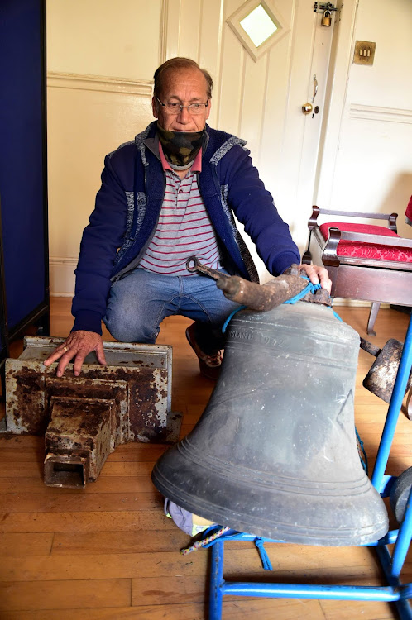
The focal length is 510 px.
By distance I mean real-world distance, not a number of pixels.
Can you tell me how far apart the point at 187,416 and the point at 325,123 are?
7.04ft

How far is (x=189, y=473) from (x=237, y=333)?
214 mm

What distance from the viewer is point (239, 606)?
1017mm

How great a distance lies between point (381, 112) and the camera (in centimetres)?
307

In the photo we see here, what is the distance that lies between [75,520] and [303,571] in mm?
536

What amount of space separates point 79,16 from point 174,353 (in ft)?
6.22

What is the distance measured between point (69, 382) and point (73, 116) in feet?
6.50

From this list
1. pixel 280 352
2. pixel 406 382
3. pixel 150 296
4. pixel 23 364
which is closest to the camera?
pixel 280 352

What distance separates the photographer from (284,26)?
2.95 m

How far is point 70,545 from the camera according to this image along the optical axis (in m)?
1.13

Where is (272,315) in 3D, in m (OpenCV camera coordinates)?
(0.10, 0.01, 0.73)

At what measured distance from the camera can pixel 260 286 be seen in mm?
621

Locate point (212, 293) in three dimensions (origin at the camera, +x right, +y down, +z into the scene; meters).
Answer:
(0.02, -0.06, 1.76)

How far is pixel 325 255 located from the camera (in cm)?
185

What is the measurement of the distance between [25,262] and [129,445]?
894 mm

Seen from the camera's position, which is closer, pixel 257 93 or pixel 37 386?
pixel 37 386

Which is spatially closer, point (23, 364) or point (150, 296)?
point (23, 364)

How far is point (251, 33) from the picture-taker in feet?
9.68

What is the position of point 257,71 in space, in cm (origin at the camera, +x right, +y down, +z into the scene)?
(30, -140, 300)

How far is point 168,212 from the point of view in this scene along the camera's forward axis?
1.65m

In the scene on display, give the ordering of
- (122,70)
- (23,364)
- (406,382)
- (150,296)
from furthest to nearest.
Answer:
(122,70) → (150,296) → (23,364) → (406,382)

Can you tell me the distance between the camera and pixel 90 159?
2947 mm

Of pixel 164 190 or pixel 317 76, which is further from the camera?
pixel 317 76
